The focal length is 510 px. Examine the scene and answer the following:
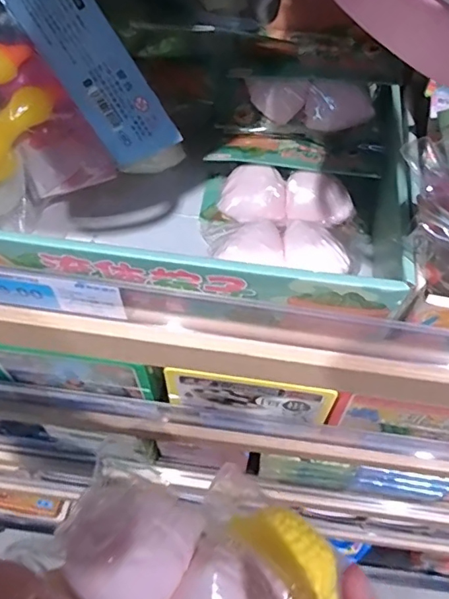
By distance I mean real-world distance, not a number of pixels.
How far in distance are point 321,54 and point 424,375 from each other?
22.0 cm

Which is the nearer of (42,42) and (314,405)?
(42,42)

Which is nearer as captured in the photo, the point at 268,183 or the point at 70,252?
the point at 70,252

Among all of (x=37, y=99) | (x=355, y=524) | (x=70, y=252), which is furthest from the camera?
(x=355, y=524)

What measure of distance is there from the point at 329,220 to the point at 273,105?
0.088m

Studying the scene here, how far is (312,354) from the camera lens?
1.013 feet

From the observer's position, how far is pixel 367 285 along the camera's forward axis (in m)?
0.253

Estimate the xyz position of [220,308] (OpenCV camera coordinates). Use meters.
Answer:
(-0.001, 0.004, 0.298)

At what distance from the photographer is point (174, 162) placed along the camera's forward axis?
1.196ft

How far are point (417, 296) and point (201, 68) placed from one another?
0.227 meters

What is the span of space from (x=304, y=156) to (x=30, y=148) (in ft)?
0.587

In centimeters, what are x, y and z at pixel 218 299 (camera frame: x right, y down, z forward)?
(-0.2, -0.1, 28.6)

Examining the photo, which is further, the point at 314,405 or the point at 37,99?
the point at 314,405

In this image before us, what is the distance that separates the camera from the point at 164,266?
0.862 feet

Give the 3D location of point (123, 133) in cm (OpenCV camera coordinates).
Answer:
(-6.1, -10.2, 30.4)

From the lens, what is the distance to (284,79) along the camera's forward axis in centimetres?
32.4

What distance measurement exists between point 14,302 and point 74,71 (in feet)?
0.458

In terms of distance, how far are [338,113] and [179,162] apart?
0.120 m

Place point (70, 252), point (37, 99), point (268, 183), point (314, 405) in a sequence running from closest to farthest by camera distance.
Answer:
point (70, 252)
point (37, 99)
point (268, 183)
point (314, 405)

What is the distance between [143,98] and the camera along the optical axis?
0.917 ft

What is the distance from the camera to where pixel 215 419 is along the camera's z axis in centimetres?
46.7

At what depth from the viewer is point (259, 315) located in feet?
0.979

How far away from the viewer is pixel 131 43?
298mm
